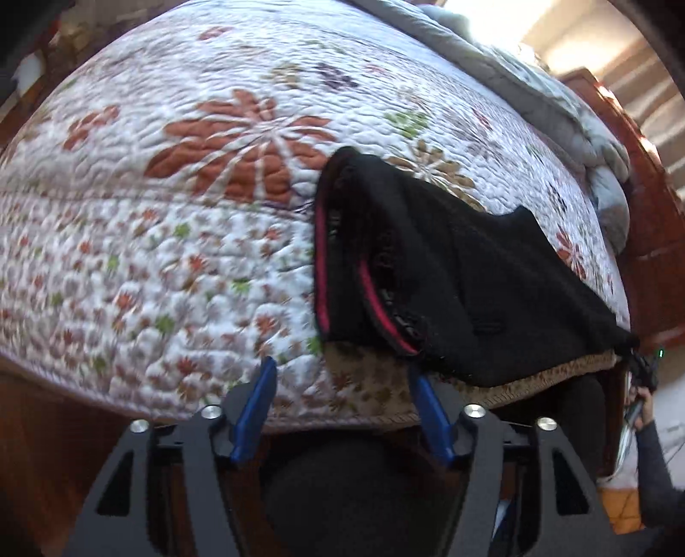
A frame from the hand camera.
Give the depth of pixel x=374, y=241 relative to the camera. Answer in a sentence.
The depth of pixel x=374, y=241 is 16 cm.
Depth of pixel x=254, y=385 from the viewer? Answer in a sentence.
Pixel x=254, y=385 sits 9 cm from the camera.
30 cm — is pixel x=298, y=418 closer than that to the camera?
yes
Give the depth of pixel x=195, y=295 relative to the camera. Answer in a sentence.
In camera coordinates, pixel x=195, y=295 has a depth of 15 cm.
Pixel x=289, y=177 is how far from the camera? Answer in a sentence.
In this image, the depth of pixel x=289, y=177 is roughly 20 cm.
